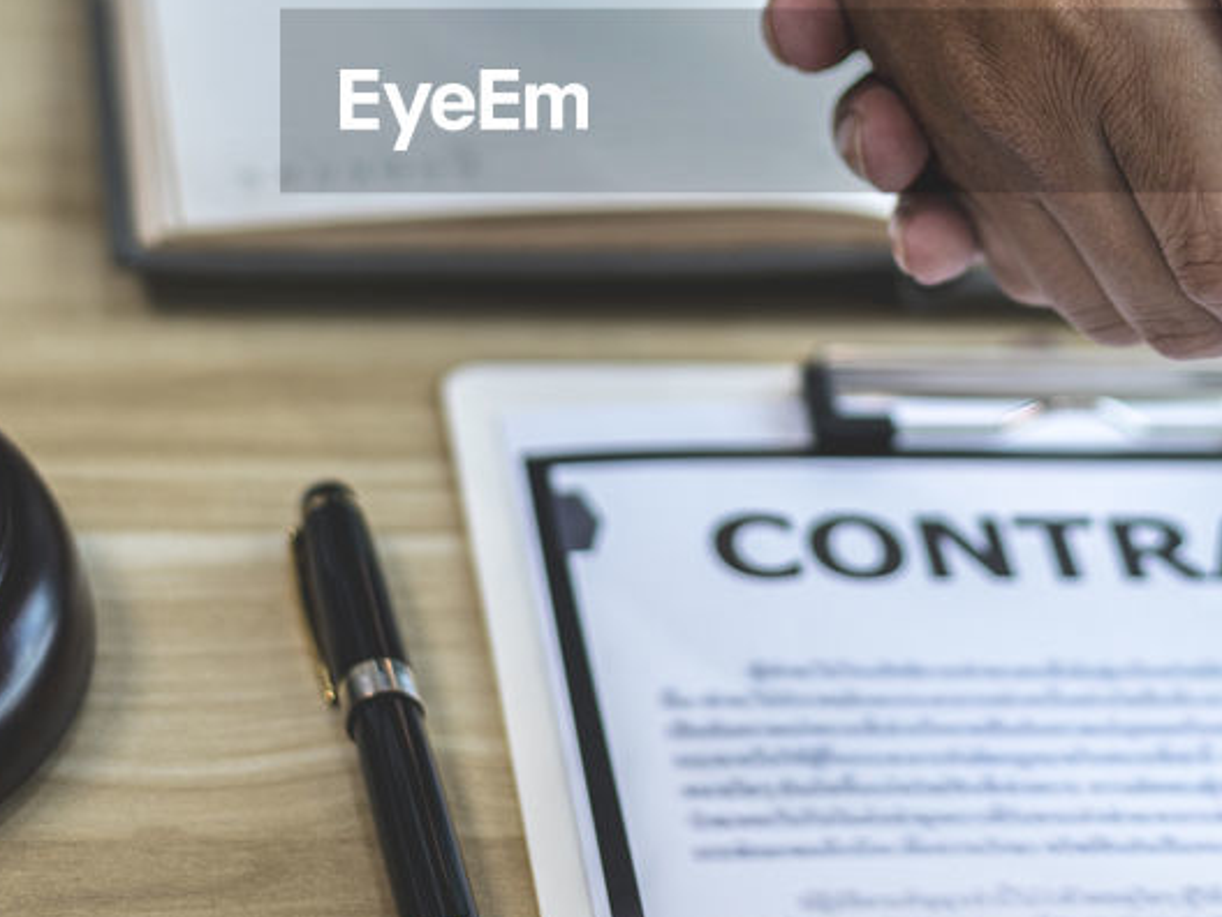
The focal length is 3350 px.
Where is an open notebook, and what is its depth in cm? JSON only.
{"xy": [364, 5], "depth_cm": 82.6}
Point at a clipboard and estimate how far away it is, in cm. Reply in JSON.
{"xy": [848, 438], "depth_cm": 69.4}
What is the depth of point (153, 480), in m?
0.663
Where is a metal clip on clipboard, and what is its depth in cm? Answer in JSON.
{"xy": [1054, 404], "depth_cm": 70.8}
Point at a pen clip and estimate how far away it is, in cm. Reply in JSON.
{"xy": [313, 624], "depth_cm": 62.6}
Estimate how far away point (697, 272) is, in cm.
74.7
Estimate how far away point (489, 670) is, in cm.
62.3
